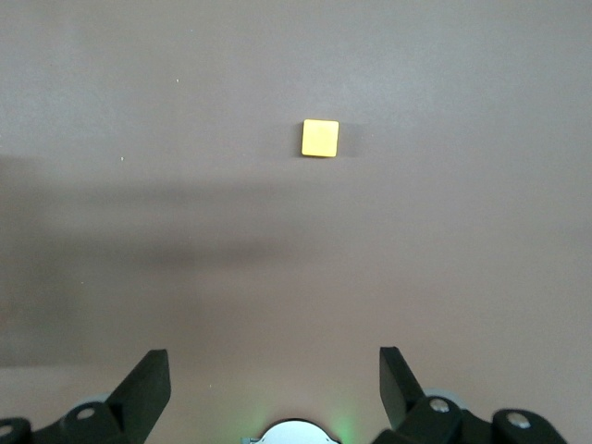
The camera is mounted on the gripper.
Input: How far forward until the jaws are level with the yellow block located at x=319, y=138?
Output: 0.379 meters
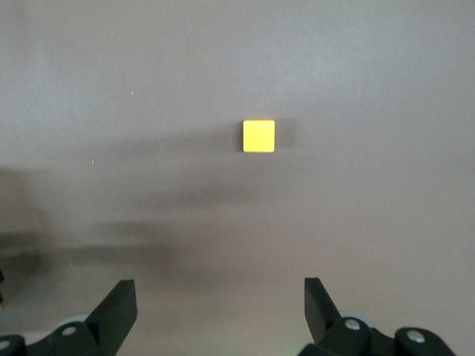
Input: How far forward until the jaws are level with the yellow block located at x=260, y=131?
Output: 0.315 meters
